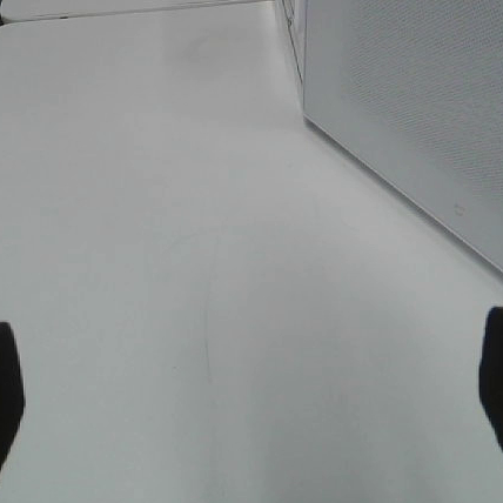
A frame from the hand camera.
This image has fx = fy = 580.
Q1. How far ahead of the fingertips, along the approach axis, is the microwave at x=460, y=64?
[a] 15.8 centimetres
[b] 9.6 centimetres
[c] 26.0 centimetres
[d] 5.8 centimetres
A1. [c] 26.0 centimetres

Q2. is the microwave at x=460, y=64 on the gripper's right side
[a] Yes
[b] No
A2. [a] Yes

